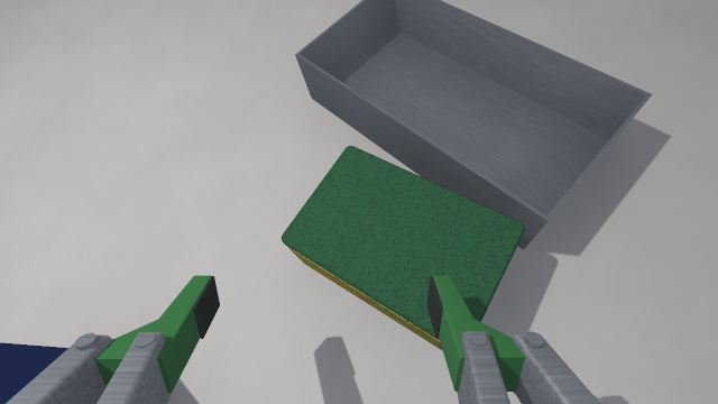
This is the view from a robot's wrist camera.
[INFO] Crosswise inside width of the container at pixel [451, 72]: 8.2 centimeters
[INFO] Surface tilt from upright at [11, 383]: 0°
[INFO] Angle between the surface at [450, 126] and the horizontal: 0°
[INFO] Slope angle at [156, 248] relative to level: 0°
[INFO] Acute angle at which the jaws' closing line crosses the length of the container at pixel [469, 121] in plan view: 45°
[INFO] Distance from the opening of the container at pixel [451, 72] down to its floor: 3.6 centimeters
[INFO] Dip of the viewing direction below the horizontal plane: 63°
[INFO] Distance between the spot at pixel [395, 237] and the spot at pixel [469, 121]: 10.5 centimeters
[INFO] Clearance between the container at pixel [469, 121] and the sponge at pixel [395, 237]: 0.7 centimeters
